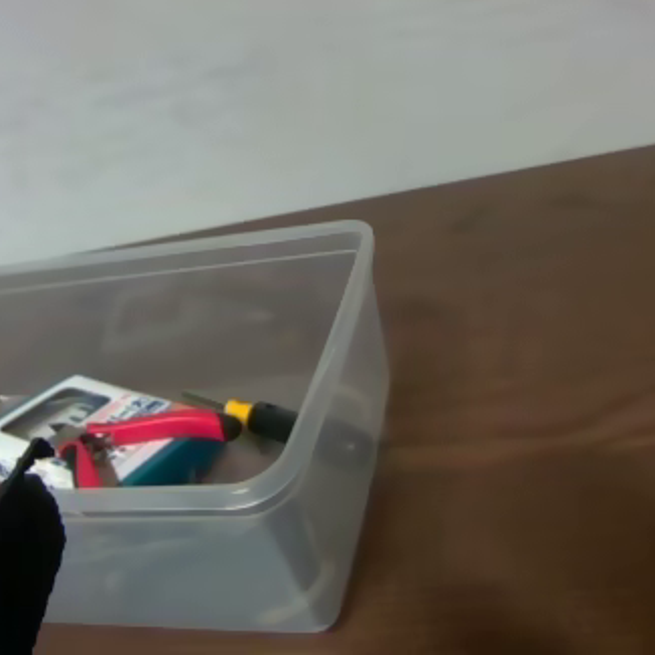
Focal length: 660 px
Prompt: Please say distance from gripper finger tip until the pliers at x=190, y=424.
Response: The fingertips are 11 in from the pliers at x=190, y=424.

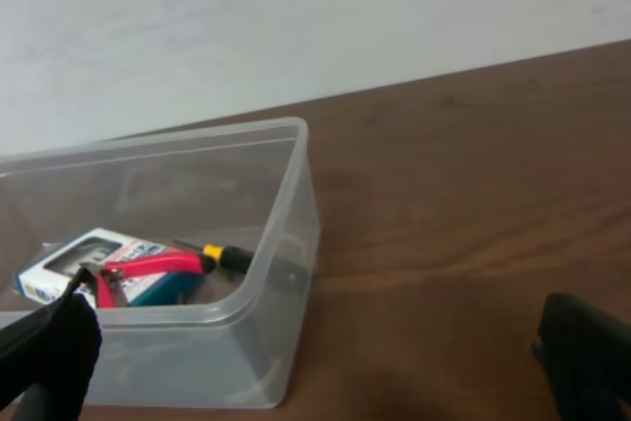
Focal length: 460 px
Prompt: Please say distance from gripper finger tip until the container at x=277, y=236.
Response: The fingertips are 6 in from the container at x=277, y=236.

